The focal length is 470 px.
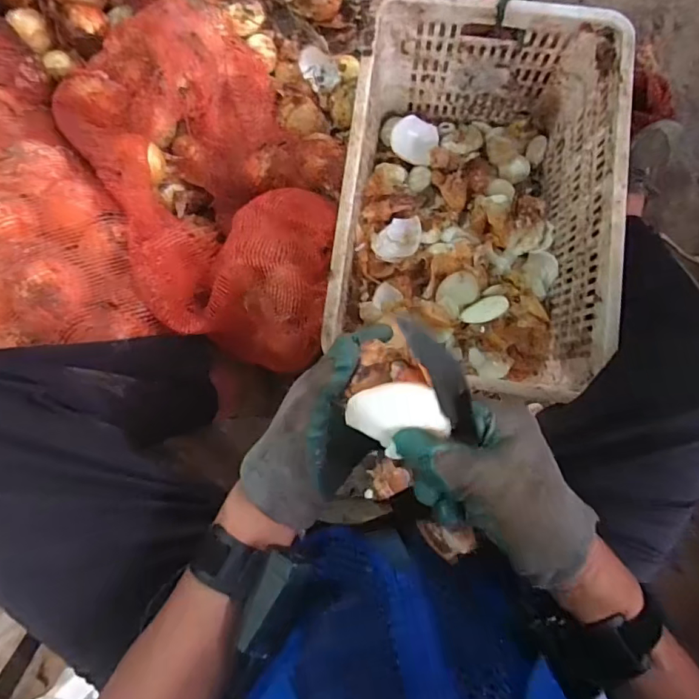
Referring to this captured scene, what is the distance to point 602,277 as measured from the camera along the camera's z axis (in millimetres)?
576

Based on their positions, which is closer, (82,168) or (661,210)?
(82,168)

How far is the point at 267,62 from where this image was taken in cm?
81.0

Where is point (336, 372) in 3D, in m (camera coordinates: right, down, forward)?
(-0.009, 0.016, 0.370)

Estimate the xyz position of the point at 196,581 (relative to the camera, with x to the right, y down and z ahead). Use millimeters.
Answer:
(-115, 173, 375)

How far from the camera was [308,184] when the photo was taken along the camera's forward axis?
774 mm

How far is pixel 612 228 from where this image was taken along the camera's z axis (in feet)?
1.86

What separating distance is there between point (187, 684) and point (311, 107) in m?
0.78

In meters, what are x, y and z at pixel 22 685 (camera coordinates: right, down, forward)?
(-0.470, 0.478, 0.735)

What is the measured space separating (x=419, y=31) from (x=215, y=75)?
0.33 metres

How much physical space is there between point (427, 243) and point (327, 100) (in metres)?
0.33

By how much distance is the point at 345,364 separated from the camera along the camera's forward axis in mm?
371

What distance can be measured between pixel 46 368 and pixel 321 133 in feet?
1.82

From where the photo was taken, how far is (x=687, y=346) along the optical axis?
0.45m

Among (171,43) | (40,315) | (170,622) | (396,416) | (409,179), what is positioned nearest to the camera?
(396,416)

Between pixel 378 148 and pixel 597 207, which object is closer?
pixel 597 207

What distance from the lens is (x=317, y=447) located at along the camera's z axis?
1.255 ft

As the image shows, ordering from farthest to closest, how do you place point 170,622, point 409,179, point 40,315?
point 409,179 > point 40,315 > point 170,622

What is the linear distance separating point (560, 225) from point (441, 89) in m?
0.31

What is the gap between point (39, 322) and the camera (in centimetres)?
59.3

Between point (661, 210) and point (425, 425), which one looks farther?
point (661, 210)

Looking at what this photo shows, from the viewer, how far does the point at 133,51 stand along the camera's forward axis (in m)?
0.71

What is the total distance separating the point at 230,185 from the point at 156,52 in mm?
219
